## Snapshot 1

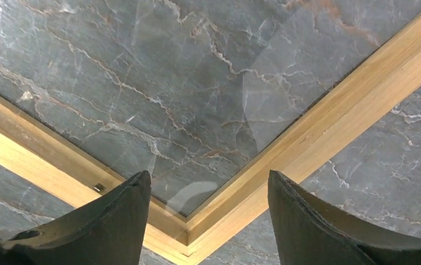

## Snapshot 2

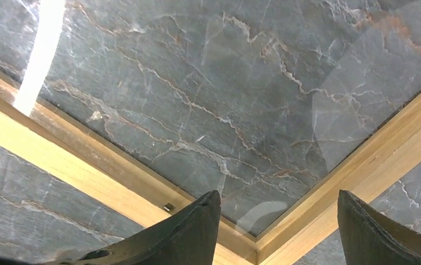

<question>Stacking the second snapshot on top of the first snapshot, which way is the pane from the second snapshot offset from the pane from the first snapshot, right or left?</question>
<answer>right</answer>
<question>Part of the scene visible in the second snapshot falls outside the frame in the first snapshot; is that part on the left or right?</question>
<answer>left</answer>
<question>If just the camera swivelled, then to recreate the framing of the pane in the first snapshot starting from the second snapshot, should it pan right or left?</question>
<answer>right</answer>
